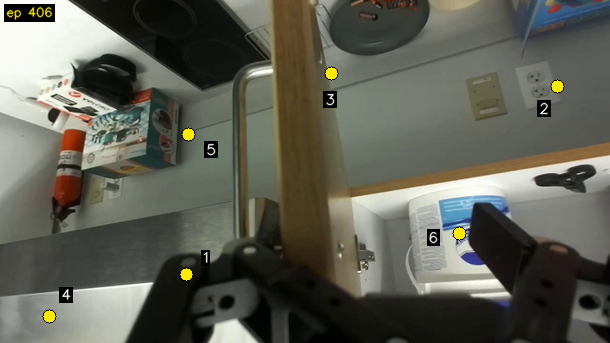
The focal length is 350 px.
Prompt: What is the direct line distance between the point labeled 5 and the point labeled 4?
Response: 84.0 cm

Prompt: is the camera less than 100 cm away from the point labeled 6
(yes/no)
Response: Yes

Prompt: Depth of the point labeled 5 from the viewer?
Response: 123.3 cm

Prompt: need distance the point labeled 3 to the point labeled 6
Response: 65.1 cm

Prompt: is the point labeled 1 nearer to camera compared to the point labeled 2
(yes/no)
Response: Yes

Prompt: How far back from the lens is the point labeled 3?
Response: 103.1 cm

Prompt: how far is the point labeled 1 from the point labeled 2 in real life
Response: 94.4 cm

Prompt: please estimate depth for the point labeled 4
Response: 46.1 cm

